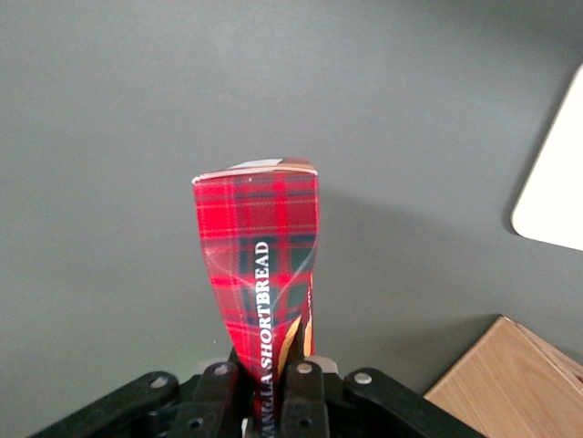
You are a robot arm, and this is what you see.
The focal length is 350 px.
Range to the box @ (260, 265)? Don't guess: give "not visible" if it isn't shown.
Roughly 12.7 cm
